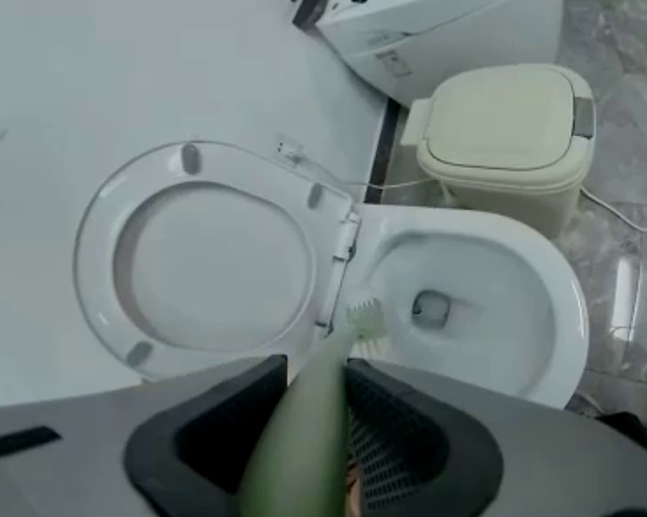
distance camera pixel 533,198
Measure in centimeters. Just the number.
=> 33.2
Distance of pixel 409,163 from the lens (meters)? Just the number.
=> 0.888
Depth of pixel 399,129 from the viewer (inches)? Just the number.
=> 36.6
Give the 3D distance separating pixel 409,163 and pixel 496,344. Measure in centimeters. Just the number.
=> 68.1
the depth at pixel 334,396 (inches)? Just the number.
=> 4.1
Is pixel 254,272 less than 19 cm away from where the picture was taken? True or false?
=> false
